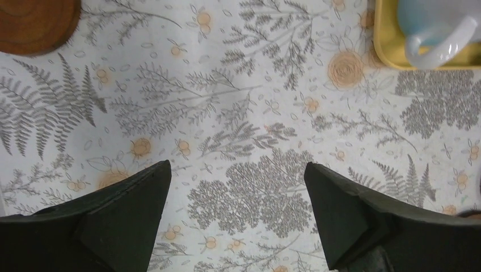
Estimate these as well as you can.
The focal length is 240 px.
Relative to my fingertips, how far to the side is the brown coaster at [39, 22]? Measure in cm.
18.9 cm to the left to line up with the brown coaster at [39, 22].
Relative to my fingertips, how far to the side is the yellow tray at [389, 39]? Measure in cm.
15.8 cm to the right to line up with the yellow tray at [389, 39].
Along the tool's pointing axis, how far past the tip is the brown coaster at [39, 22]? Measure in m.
Roughly 0.149 m.
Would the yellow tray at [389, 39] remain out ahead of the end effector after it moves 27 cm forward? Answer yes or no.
no
